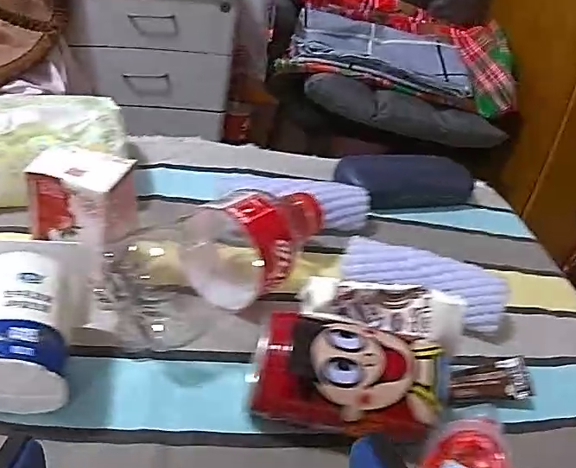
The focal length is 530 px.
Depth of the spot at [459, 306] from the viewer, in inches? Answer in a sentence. The distance between the camera and the spot at [459, 306] comes out to 9.7 inches.
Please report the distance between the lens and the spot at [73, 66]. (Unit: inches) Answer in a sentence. By my estimate, the spot at [73, 66] is 38.8 inches from the camera.
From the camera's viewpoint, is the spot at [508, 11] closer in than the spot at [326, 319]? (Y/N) N
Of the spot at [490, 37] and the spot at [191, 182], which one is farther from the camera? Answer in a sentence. From the camera's viewpoint, the farther of the spot at [191, 182] and the spot at [490, 37] is the spot at [490, 37].
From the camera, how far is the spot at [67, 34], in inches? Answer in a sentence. The spot at [67, 34] has a depth from the camera of 38.8 inches.
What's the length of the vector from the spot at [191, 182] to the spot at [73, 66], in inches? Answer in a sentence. The distance from the spot at [191, 182] to the spot at [73, 66] is 29.5 inches.
